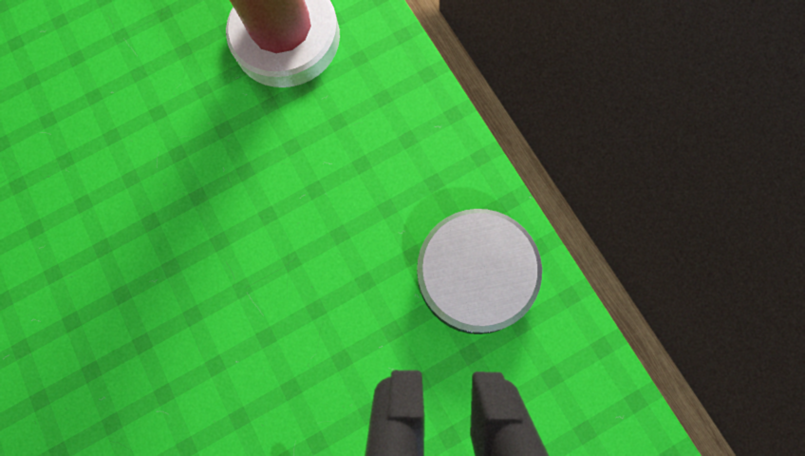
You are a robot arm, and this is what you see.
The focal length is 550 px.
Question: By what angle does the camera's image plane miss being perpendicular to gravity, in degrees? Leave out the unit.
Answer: 14

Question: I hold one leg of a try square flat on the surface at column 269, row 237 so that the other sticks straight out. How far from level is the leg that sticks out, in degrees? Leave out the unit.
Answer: 90

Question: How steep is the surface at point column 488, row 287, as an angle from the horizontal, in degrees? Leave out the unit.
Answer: 0

